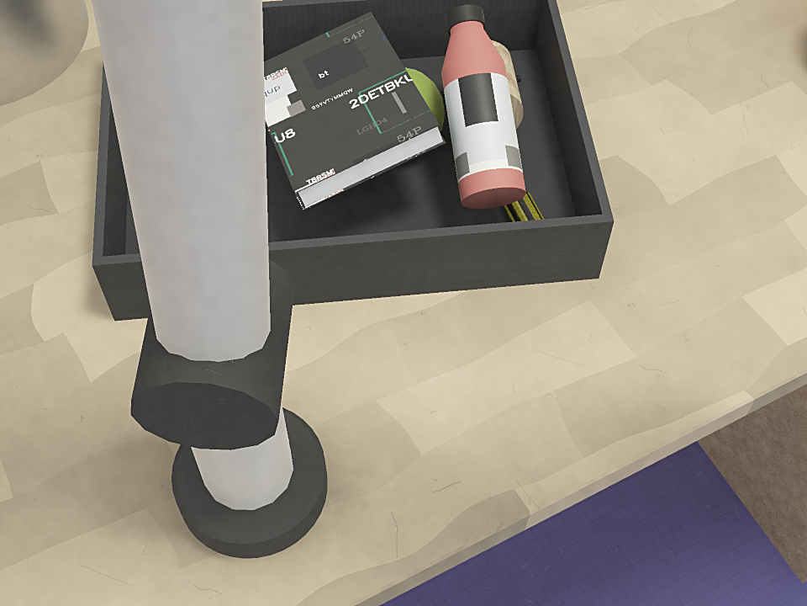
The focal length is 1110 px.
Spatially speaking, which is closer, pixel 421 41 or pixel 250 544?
pixel 250 544

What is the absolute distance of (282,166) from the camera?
0.939 m

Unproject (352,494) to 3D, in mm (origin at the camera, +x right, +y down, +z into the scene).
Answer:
(-36, 134, 782)

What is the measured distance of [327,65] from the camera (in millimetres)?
896

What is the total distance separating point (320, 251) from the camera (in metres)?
0.811

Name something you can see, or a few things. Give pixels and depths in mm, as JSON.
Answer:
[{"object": "bottle", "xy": [480, 114], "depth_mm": 834}]

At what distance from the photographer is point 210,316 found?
0.535m

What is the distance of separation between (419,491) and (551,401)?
0.121 meters

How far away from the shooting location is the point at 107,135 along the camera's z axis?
0.862 meters

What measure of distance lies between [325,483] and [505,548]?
3.337 ft

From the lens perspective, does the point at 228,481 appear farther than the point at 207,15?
Yes

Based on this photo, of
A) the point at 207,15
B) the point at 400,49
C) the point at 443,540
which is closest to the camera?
the point at 207,15

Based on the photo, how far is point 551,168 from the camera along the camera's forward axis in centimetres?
93.9

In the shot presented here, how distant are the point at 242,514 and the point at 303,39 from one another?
44.1 cm

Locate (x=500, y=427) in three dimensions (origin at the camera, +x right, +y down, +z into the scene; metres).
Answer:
(0.071, 0.091, 0.810)

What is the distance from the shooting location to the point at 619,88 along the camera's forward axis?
99.3 cm

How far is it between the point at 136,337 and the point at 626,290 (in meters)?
0.382

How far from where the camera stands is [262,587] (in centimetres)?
74.5
